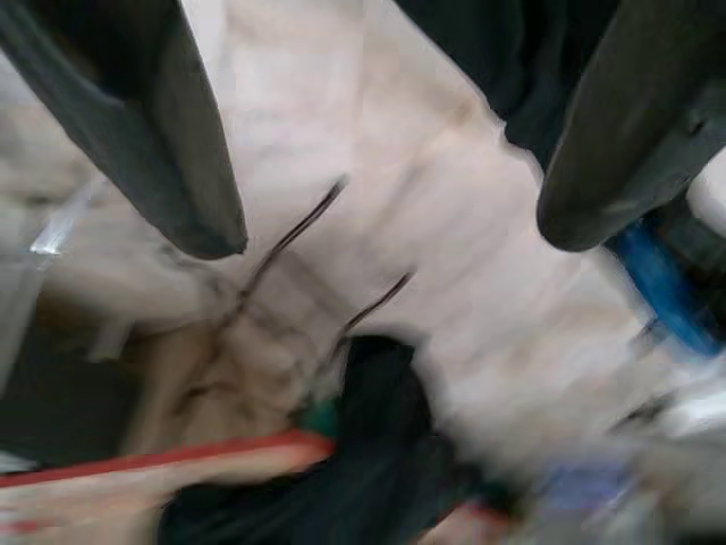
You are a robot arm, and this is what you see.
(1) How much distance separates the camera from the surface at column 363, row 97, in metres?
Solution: Roughly 0.925m
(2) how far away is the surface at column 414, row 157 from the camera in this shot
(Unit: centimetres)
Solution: Roughly 104.5cm
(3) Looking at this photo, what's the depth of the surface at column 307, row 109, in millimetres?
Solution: Roughly 943mm
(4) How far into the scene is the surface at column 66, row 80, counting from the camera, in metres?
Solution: Roughly 0.080m
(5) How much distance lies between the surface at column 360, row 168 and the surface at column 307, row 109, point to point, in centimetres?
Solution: Roughly 19.0cm
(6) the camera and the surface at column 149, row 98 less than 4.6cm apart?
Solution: No
